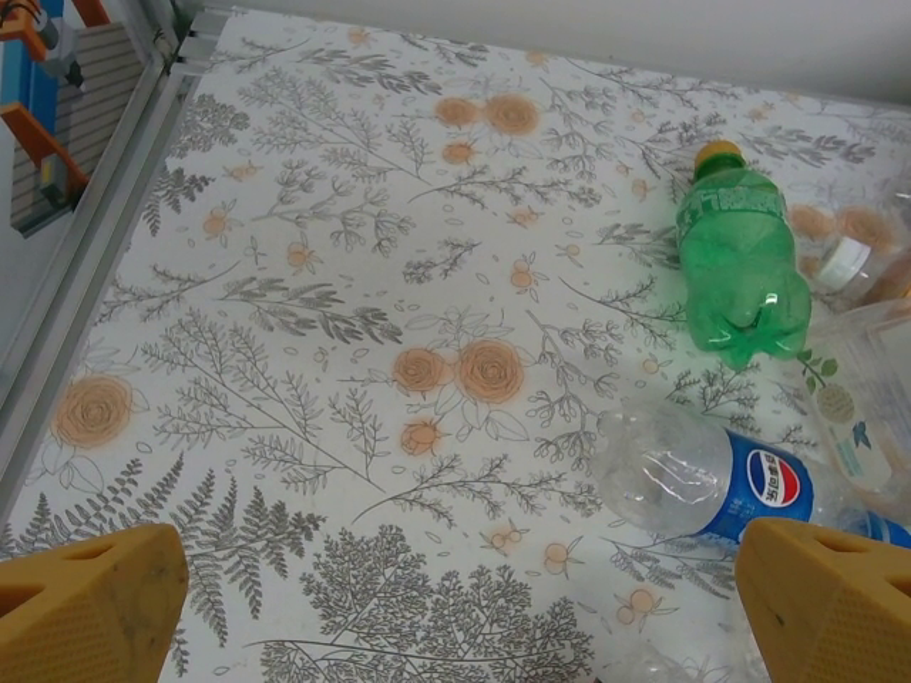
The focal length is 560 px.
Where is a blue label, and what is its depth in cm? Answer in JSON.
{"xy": [770, 483], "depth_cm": 24.9}
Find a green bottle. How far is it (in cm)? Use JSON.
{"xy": [748, 302], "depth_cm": 28.6}
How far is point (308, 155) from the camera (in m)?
0.380
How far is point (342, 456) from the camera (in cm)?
29.9
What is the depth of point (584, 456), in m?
0.310
